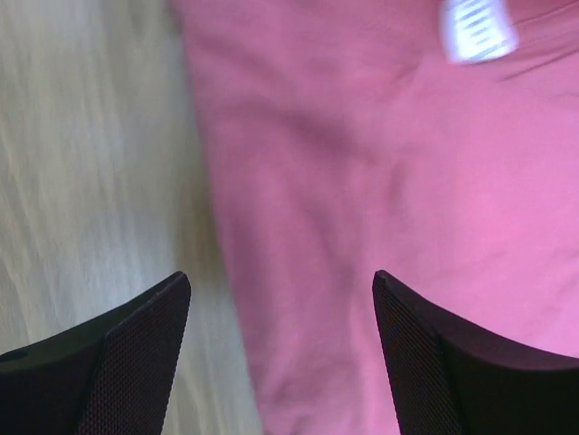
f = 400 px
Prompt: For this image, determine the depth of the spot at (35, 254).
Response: 16.3 centimetres from the camera.

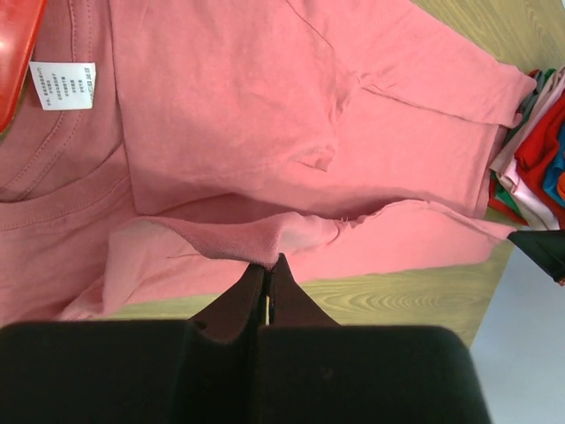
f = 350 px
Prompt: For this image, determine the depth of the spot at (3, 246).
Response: 20.3 centimetres from the camera.

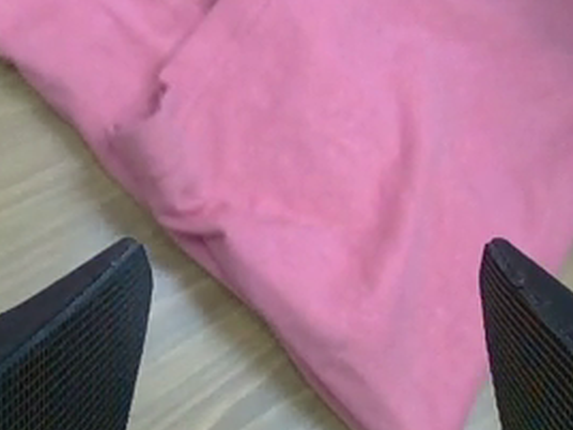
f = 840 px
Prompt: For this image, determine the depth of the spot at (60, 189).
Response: 33.4 centimetres from the camera.

